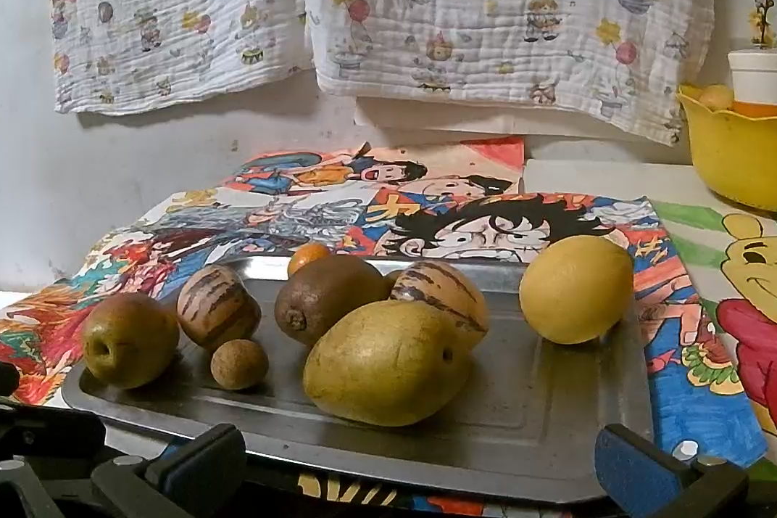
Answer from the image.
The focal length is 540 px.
Which way would a fan aimed from the brown pear seen at 130,339 at the green-yellow mango seen at 388,363 push the air, left or right as seen by the camera? Answer: right
Suppose a pointer is wrongly resting on the brown pear seen at 130,339 instead of the green-yellow mango seen at 388,363. To fix it, should it slide left or right in the picture? Answer: right
Suppose the kiwi seen at 327,299 gets towed away from the yellow lemon seen at 575,288. Which side of the kiwi seen at 327,299 is at the back, left or right? Answer: right
In the picture, is moving to the yellow bowl seen at 769,154 from the centre a move towards or away from the left edge? Answer: away from
Suppose the arm on whichever side of the frame is closer handles the grey metal tray seen at 559,415. Is that the left-side arm? Answer: no
